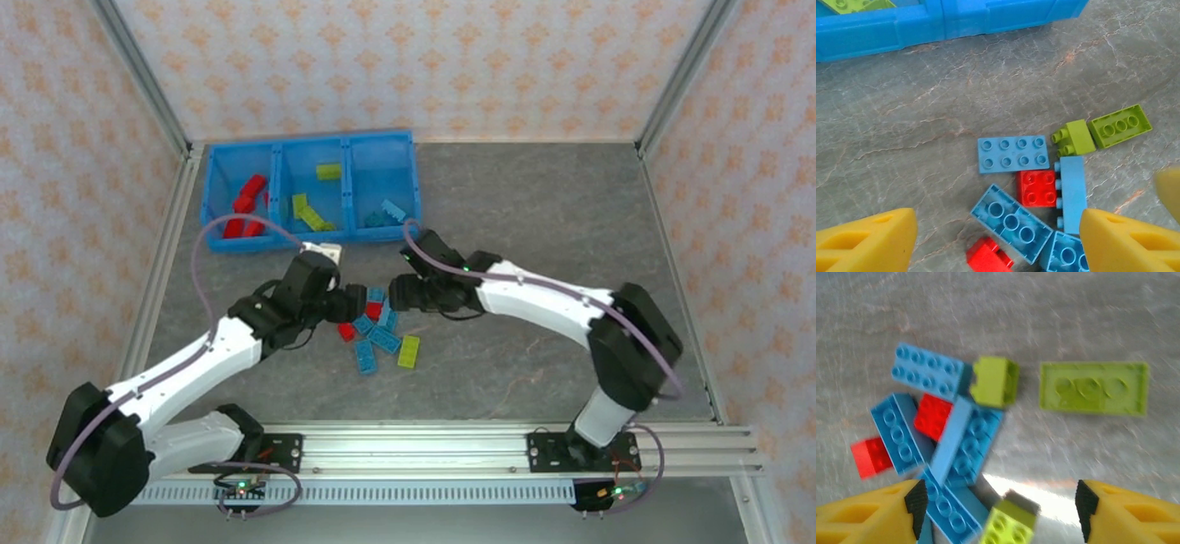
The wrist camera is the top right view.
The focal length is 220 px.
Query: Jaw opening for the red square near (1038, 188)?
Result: 3.4 centimetres
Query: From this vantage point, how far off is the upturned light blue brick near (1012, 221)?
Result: 18.6 centimetres
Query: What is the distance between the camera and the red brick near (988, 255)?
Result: 16.5 centimetres
